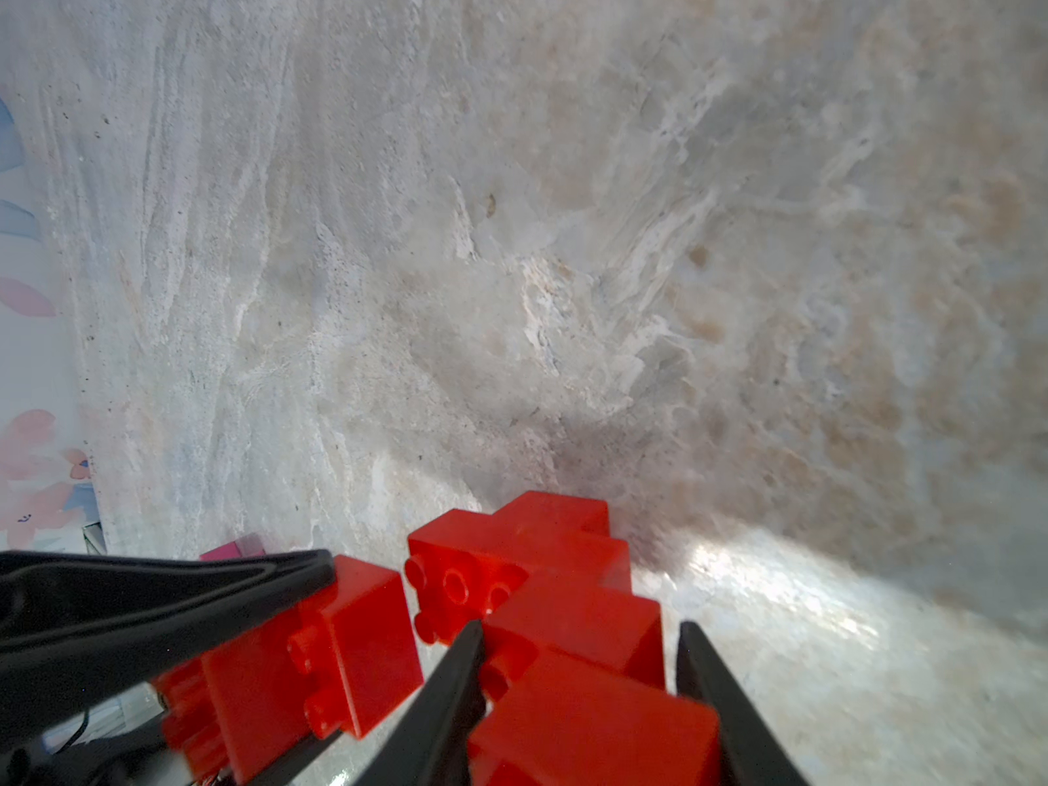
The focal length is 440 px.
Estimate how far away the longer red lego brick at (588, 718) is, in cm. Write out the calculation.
Physical span ~ 3.6 cm
Edge pixels: (486, 718), (718, 718)
Span in pixels = 718 - 486 = 232 px
Depth = focal length * physical span / span in pixels = 440 * 3.6 / 232 = 6.8 cm
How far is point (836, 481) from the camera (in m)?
0.105
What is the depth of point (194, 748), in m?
0.100
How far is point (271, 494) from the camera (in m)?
0.252
